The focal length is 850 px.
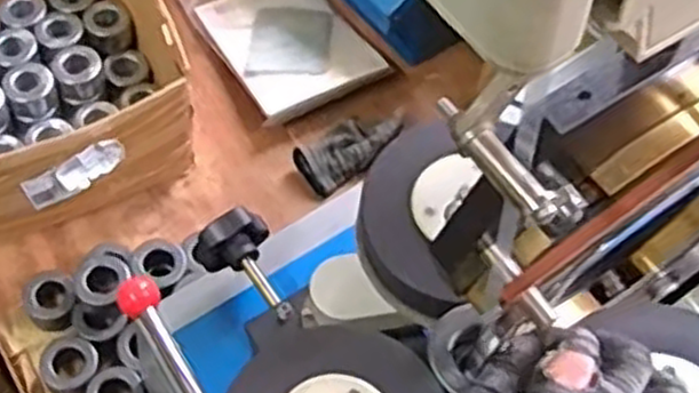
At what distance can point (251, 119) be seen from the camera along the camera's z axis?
1.12 meters

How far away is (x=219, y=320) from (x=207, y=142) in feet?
1.28

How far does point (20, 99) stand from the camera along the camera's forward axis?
3.285 ft

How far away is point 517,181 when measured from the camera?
28.9 centimetres

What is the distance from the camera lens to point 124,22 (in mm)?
1081

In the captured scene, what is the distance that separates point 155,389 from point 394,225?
1.398 feet

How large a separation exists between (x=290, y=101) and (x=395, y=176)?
54.7cm

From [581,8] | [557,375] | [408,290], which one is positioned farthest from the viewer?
[408,290]

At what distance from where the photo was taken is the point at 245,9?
118.3 centimetres

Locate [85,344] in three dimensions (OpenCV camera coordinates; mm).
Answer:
(-283, 158, 879)

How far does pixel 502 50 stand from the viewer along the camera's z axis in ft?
0.67

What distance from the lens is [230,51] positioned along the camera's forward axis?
3.722 feet

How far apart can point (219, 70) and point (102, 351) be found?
1.441 ft

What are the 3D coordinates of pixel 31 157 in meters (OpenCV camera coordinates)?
(-0.327, -0.041, 0.843)

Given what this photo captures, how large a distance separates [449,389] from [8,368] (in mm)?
597

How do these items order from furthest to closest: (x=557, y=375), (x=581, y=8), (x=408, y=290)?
(x=408, y=290) > (x=557, y=375) > (x=581, y=8)

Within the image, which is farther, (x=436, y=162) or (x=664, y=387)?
(x=436, y=162)

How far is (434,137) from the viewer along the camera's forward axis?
1.833ft

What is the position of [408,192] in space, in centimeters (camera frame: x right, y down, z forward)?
(3.6, -0.2, 55.0)

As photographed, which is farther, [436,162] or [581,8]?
[436,162]

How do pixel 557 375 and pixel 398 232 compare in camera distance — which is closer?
pixel 557 375

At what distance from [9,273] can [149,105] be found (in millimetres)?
264

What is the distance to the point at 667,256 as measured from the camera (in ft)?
2.07
